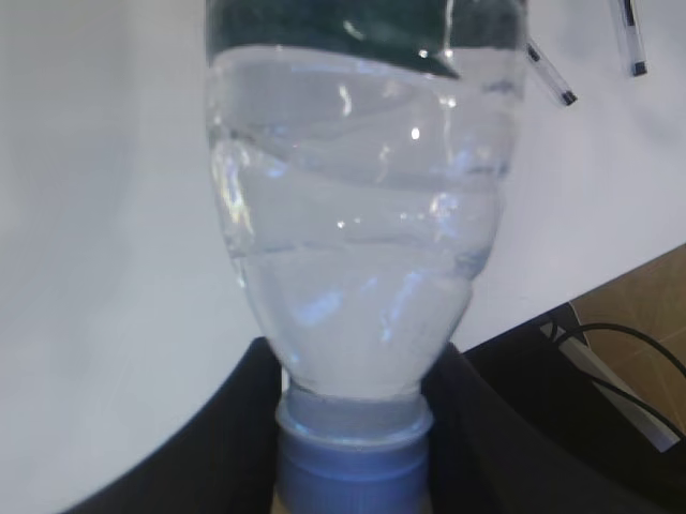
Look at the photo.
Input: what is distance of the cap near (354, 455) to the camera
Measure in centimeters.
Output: 9.3
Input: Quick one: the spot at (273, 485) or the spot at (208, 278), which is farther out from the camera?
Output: spot at (208, 278)
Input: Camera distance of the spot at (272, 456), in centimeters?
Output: 10.3
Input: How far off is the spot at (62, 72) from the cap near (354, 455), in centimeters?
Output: 35.2
